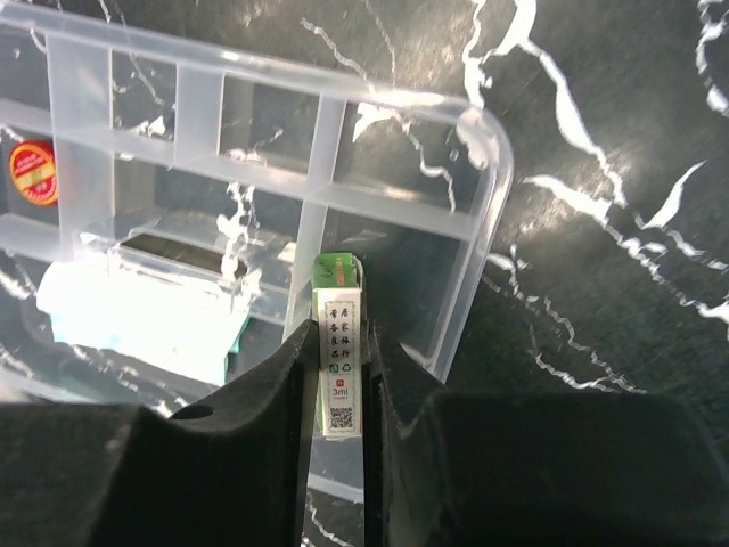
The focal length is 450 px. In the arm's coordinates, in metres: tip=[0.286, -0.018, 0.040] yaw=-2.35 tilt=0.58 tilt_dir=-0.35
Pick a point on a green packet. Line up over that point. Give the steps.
Green packet: at (337, 279)
Spot straight below the gripper: (341, 328)
Gap right in the image ≈ -0.002 m
Gap up in the image ≈ 0.016 m
Image right, in the arm's axes = (cos(yaw), sin(yaw)) = (cos(-2.35), sin(-2.35)) = (-0.703, -0.711)
Image up, in the arm's axes = (-sin(yaw), cos(yaw)) = (0.711, -0.703)
Move = gap right × image right + gap up × image up = -0.002 × (-0.703, -0.711) + 0.016 × (0.711, -0.703) = (0.013, -0.010) m
Goal = tip + move = (0.286, -0.018) + (0.013, -0.010) = (0.299, -0.028) m
Distance to move = √(0.013² + (-0.010)²) = 0.016 m
Already lined up (within 0.02 m)? 0.016 < 0.02, so yes
